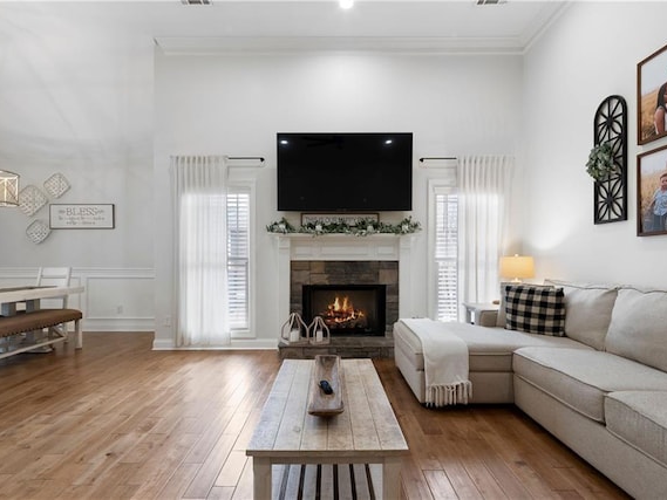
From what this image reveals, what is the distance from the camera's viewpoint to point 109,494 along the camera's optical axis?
6.61 ft

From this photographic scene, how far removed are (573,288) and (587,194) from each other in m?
0.96

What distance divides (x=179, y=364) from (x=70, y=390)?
1.04 metres

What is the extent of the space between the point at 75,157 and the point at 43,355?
3.09m

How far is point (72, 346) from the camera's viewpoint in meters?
5.32

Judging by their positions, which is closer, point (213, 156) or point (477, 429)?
point (477, 429)

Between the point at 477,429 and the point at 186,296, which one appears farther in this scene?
the point at 186,296

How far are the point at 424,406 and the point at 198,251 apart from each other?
3171mm

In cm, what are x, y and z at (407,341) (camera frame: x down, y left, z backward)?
(80, -65, -359)

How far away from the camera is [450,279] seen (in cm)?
504

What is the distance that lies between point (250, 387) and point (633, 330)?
9.70 ft

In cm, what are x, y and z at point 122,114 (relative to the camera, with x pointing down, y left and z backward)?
(-196, 304, -590)

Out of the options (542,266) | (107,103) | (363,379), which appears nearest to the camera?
(363,379)

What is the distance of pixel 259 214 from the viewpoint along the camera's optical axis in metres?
5.02

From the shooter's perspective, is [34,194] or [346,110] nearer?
[346,110]

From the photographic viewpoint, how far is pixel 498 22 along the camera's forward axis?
4570 mm

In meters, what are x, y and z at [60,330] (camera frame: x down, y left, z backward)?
(1.11, 3.76, -5.65)

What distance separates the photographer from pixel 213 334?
4959mm

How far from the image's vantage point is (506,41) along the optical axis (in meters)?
4.91

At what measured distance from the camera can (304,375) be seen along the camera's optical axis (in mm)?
2688

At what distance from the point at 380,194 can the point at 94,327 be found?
4825mm

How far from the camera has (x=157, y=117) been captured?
16.5 feet

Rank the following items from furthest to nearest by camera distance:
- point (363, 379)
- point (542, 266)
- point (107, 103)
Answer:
point (107, 103) > point (542, 266) > point (363, 379)
